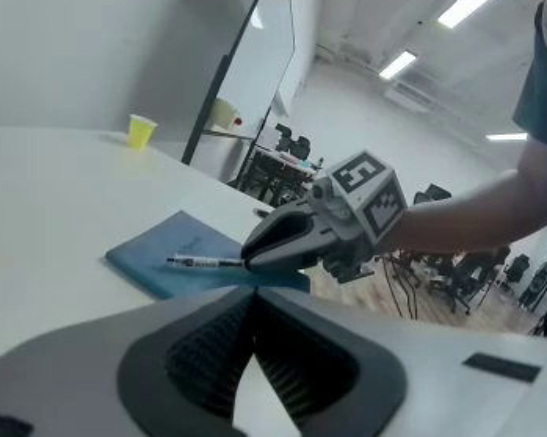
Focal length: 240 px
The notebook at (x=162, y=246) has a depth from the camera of 26 cm.
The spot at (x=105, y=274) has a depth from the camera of 19 cm.
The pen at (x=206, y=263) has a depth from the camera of 26 cm.
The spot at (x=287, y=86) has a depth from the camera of 338 cm.
